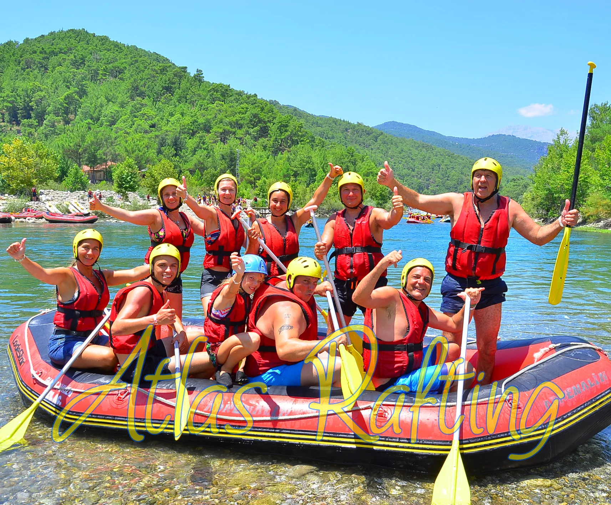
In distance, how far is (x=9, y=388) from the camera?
584 centimetres

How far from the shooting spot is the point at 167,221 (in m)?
5.69

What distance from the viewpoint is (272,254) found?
545cm

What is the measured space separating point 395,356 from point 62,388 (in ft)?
9.56

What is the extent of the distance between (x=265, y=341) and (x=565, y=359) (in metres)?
2.53

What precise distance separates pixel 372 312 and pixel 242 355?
1096 mm

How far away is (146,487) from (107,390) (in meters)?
0.98

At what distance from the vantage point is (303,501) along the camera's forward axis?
151 inches

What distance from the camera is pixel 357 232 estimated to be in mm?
5270

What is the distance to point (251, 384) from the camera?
4.47m

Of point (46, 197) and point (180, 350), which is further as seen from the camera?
point (46, 197)

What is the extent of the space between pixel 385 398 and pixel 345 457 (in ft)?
1.83

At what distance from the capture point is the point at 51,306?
9.98 m

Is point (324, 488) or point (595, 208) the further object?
point (595, 208)

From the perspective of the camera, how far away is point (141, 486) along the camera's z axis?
4.01 metres

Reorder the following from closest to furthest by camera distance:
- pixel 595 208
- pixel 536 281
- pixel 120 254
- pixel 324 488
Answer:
pixel 324 488 → pixel 536 281 → pixel 120 254 → pixel 595 208

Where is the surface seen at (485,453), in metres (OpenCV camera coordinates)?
(1.32, 1.47, 3.99)

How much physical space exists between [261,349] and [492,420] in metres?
1.84

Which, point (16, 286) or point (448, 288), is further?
point (16, 286)

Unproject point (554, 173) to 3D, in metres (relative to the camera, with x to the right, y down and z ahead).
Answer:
(22.00, -6.97, 48.19)

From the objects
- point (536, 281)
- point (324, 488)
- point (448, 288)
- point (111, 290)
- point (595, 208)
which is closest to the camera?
point (324, 488)

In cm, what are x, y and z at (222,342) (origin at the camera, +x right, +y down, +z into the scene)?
(-69, 75, 455)

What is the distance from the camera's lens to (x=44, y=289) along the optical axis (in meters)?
11.8
